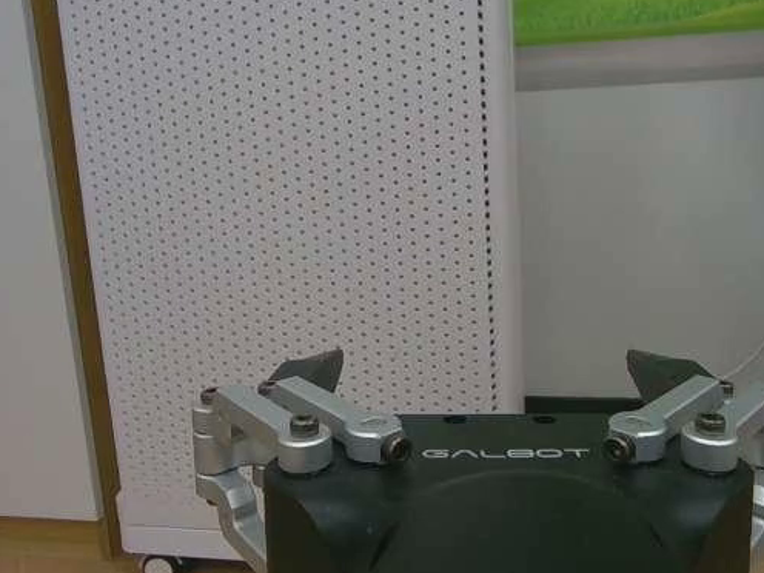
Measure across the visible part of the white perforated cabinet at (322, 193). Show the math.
Physical size ≈ 53.1 cm
Edges: (85, 202), (508, 186)
Size in pixels = sqrt((508 - 85)^2 + (202 - 186)^2) = 423 px
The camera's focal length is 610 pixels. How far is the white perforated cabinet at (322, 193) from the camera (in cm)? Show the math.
Depth = focal length * physical size / size in pixels = 610 * 53.1 / 423 = 76.6 cm
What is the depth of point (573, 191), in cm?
117.9
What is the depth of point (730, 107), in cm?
111.0
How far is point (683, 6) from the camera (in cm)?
109.6
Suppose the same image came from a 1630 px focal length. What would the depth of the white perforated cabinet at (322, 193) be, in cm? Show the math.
Depth = focal length * physical size / size in pixels = 1630 * 53.1 / 423 = 204.6 cm
